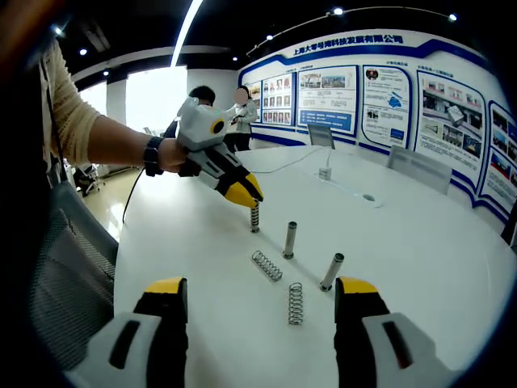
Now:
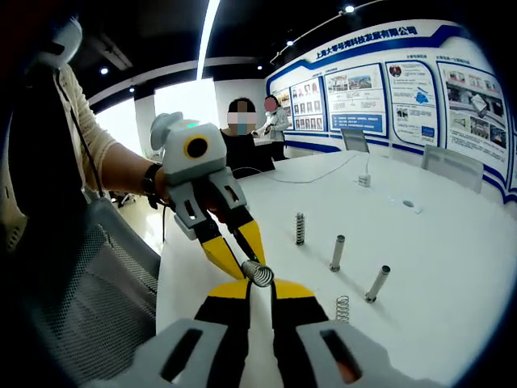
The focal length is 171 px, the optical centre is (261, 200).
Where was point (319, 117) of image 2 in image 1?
[287, 112]
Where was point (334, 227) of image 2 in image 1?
[288, 214]
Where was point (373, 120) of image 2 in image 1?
[342, 118]
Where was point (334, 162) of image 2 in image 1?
[297, 155]
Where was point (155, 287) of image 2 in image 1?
[112, 273]
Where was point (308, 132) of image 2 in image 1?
[275, 125]
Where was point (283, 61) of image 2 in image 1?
[260, 54]
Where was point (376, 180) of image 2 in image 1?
[338, 175]
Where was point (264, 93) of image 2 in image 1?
[235, 84]
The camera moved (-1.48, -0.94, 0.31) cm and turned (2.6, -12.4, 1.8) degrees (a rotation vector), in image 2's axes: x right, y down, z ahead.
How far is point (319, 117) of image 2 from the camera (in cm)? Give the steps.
In image 1: (287, 112)
Lens distortion: too large to triangulate
Depth ≈ 277.1 cm
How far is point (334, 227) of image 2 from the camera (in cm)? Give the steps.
In image 1: (288, 214)
Lens distortion: too large to triangulate
Depth ≈ 31.3 cm
